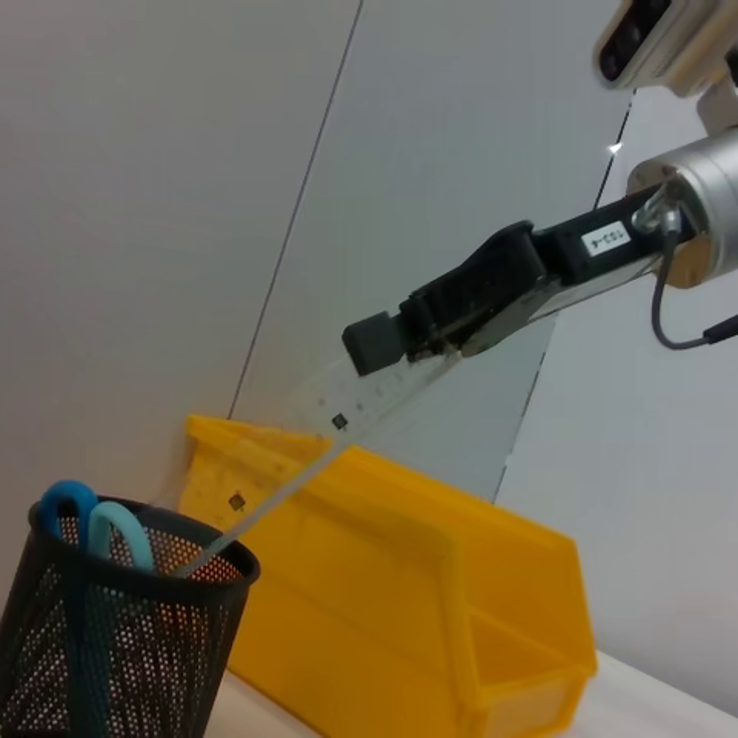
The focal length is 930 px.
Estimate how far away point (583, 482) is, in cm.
84.6
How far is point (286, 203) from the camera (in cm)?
54.4
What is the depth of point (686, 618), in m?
0.789
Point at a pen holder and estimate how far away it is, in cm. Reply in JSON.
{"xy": [111, 649], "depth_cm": 29.5}
